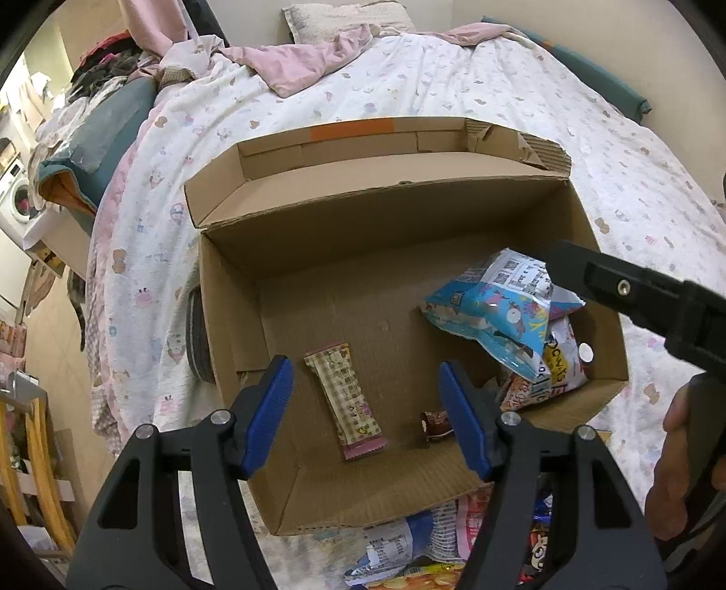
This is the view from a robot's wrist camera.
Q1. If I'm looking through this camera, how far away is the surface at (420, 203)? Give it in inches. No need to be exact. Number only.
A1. 7

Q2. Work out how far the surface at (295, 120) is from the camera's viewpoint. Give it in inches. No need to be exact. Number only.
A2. 16

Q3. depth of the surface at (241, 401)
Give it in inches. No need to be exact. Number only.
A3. 3

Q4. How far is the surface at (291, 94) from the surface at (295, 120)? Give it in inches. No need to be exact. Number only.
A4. 8

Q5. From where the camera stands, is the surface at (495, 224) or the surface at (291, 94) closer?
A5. surface at (495, 224)

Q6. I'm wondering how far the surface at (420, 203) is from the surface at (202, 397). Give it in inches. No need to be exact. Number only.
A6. 10

